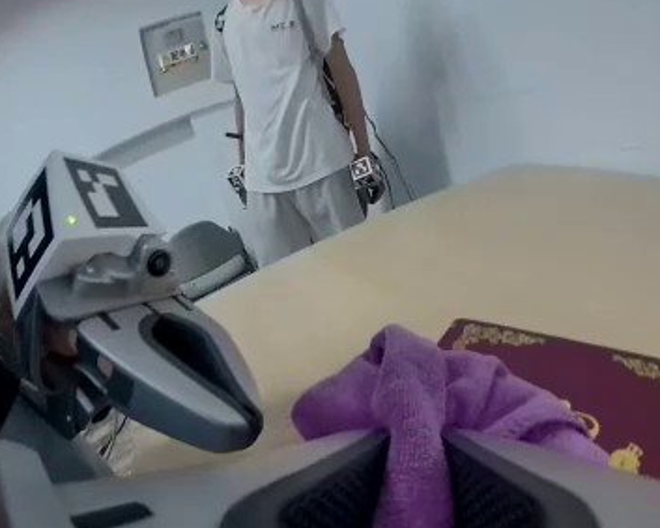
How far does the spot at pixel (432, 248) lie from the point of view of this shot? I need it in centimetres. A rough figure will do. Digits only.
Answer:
39
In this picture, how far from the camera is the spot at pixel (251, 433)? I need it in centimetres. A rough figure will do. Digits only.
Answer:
13
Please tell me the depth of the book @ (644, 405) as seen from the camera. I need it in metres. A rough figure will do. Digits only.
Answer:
0.06
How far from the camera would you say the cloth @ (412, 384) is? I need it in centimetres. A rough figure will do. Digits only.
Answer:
10
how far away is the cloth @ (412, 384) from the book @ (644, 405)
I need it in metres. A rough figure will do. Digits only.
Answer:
0.11
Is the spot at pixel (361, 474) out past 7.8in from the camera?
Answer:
No
